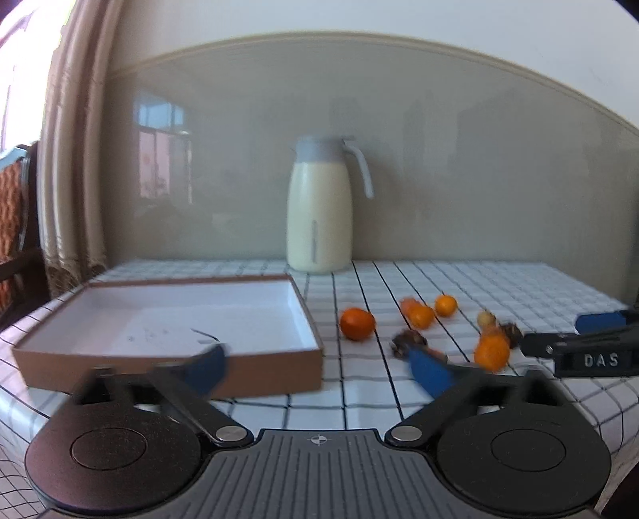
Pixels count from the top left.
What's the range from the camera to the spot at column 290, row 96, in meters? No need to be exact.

0.61

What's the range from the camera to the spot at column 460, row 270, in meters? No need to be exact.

0.64

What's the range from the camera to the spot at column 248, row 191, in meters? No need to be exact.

0.67

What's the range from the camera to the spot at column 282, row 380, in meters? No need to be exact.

0.25

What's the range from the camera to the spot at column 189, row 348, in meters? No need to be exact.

0.31

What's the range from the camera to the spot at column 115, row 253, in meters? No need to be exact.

0.71

